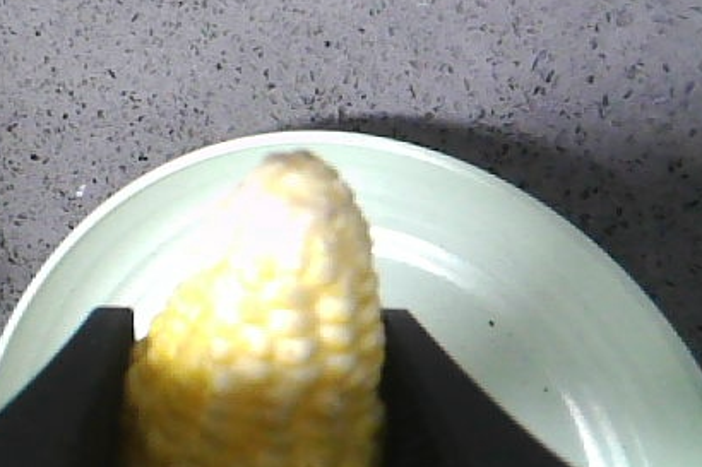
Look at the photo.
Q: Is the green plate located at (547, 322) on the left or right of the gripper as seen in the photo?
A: Right
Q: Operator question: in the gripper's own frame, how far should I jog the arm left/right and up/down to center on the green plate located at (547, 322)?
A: Right: 6.7 cm / down: 3.3 cm
